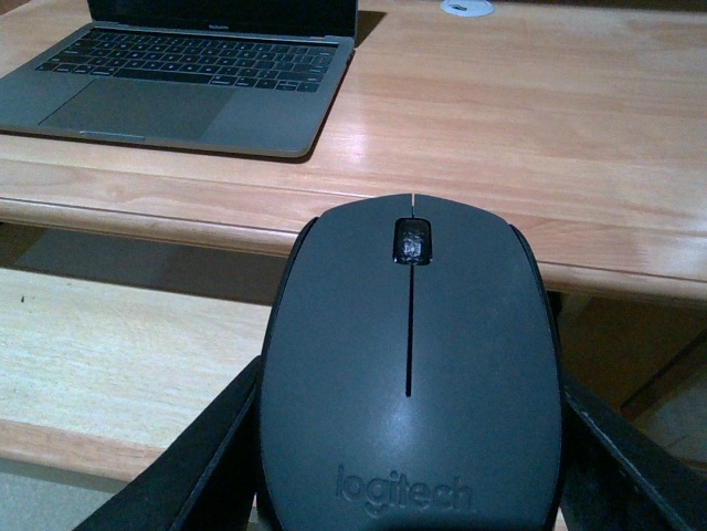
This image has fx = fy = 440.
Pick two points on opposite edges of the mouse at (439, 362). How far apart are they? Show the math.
Actual span ≈ 5.5 cm
Opposite edges: (262, 362), (558, 362)
Span in the image = 558 - 262 = 296 px
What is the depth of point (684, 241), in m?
0.267
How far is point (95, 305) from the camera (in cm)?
33.3
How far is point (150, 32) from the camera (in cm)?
47.7
